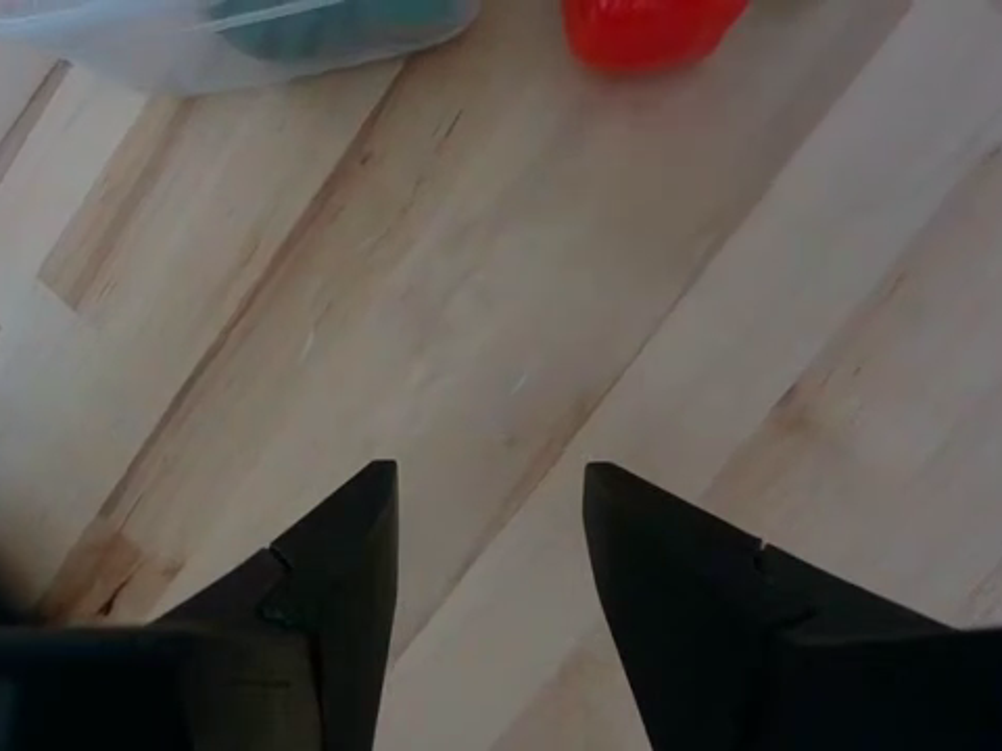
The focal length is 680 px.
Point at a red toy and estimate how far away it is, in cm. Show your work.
Pixel: (629, 34)
Edges: (568, 36), (721, 36)
Span in pixels = 721 − 568 = 153 px
Actual span ≈ 4.9 cm
Distance = focal length × actual span ÷ span in pixels = 680 × 4.9 ÷ 153 = 21.8 cm
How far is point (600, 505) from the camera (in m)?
0.097
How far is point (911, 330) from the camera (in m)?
0.221
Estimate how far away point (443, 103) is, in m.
0.262
